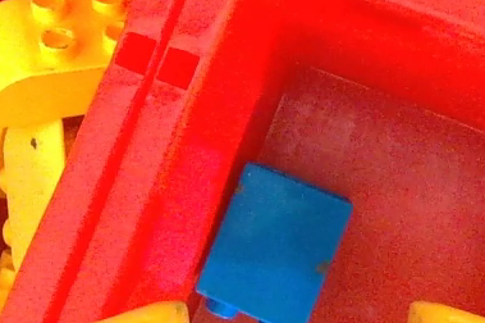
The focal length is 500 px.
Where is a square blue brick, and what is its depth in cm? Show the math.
Position in the image: (275, 250)
Edge pixels: (247, 314), (302, 181)
Span in pixels = √((302 − 247)² + (314 − 181)²) = 144 px
Physical span ≈ 3.8 cm
Depth = focal length × physical span ÷ span in pixels = 500 × 3.8 ÷ 144 = 13.2 cm
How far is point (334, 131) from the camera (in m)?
0.168
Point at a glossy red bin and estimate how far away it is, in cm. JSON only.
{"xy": [458, 27], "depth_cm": 9.2}
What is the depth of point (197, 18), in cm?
9.6
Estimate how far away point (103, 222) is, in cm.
9.5
